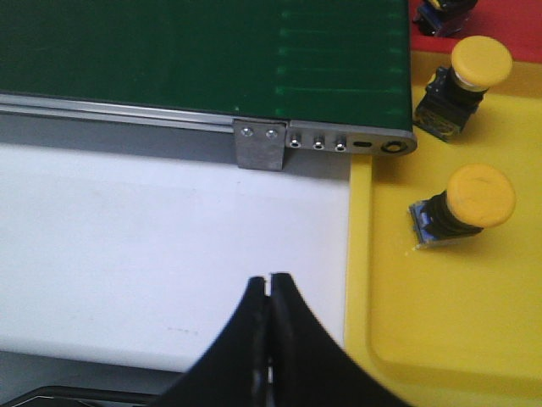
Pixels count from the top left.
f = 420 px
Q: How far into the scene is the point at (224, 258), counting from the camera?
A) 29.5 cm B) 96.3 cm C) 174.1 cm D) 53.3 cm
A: A)
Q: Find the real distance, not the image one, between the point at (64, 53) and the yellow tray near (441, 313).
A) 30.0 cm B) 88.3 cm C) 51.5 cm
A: A)
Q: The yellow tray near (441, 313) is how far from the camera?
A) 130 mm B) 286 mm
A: B)
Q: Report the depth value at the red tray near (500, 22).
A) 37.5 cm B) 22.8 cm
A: A)
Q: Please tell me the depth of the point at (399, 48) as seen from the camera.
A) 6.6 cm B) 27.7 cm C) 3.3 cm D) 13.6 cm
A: B)
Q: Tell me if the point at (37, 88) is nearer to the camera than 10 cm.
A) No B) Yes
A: A)
